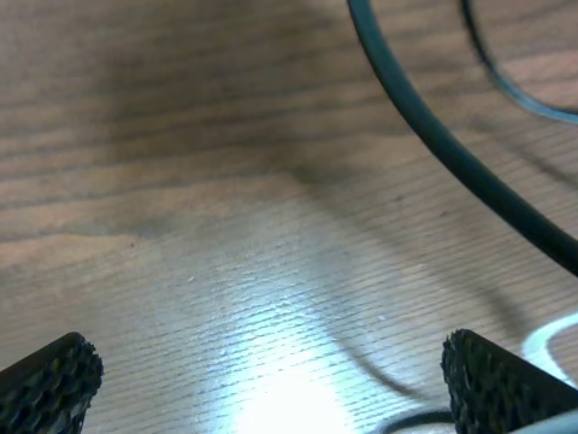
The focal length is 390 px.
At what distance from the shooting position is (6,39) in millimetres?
170

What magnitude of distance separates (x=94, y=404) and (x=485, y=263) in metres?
0.21

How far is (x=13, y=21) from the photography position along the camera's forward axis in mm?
171

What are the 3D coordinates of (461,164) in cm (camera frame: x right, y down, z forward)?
(8.7, -2.6, 20.1)

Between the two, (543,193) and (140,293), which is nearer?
(140,293)

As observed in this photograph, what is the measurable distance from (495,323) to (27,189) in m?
0.24

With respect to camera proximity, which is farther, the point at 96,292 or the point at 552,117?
the point at 552,117

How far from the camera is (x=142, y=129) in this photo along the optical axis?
180 millimetres

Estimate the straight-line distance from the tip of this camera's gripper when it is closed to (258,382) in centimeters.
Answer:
10.9

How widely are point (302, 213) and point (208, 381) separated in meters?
0.09

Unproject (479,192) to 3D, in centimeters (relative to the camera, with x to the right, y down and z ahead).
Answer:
(9.6, -1.2, 20.2)

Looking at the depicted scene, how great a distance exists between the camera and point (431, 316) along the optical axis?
0.20 metres

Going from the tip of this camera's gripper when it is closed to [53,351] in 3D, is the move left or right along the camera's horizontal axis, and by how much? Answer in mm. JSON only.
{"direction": "left", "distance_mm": 43}

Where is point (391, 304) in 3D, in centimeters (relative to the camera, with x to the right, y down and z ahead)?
(5.2, 4.4, 19.9)

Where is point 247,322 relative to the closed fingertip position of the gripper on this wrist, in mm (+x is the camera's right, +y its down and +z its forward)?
(-15, 17, 95)

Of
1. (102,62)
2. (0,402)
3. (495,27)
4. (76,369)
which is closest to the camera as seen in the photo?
(0,402)

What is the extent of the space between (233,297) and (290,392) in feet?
0.18

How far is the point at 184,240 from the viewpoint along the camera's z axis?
184 mm

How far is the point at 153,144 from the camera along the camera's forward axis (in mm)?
181

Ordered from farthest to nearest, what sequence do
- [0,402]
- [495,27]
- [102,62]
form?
1. [495,27]
2. [102,62]
3. [0,402]

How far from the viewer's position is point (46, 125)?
0.17 metres

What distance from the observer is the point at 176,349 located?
7.32 inches

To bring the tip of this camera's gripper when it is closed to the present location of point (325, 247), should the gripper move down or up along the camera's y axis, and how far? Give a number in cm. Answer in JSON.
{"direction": "up", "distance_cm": 1.9}

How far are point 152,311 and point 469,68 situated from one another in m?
0.20

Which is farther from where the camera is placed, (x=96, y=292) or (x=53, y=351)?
(x=96, y=292)

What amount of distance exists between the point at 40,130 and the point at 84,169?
0.03 m

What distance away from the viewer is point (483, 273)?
205mm
